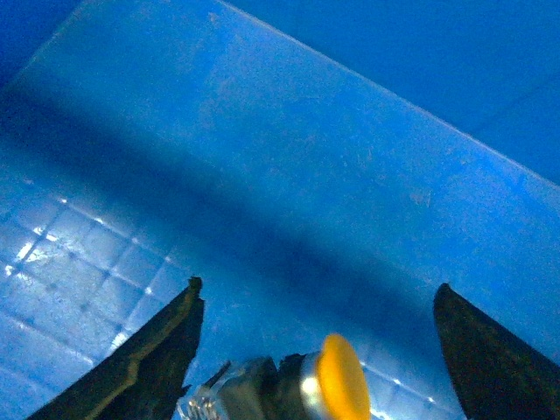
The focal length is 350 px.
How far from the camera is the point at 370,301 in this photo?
216mm

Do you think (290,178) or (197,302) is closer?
(197,302)

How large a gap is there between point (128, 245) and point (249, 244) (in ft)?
0.232

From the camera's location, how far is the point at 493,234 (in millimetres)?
234

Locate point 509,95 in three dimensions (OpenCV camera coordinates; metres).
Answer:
(0.132, -0.072, 0.204)

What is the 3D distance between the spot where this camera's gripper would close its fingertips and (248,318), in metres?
0.114

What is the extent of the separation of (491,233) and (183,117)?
21.7 centimetres

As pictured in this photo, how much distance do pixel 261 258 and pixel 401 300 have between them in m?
0.091

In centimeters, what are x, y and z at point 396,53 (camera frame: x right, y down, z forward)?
(7.0, -10.2, 21.7)

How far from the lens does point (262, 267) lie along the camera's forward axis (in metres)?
0.213

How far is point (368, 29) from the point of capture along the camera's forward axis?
0.692ft

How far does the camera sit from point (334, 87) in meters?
0.242

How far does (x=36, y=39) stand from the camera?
0.219 m

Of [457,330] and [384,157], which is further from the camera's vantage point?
[384,157]

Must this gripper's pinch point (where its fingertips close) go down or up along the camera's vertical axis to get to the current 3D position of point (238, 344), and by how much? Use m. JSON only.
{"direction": "down", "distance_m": 0.049}

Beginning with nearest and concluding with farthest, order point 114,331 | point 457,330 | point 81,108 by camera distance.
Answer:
point 457,330, point 114,331, point 81,108

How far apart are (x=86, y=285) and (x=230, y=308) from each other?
8.1 cm

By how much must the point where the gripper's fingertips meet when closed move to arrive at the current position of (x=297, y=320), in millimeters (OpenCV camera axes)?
(-1, 38, 107)

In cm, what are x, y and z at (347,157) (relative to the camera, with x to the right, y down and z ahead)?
(4.2, -4.1, 23.3)

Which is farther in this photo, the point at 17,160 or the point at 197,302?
the point at 17,160

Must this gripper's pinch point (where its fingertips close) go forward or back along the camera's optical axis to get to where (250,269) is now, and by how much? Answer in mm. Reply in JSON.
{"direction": "forward", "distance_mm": 110}

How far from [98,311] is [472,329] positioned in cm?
18.7

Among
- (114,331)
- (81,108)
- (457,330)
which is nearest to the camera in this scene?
(457,330)

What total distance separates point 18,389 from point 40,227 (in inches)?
3.34

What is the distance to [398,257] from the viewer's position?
0.733 feet

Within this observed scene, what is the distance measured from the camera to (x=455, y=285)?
0.224 m

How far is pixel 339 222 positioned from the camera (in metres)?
0.224
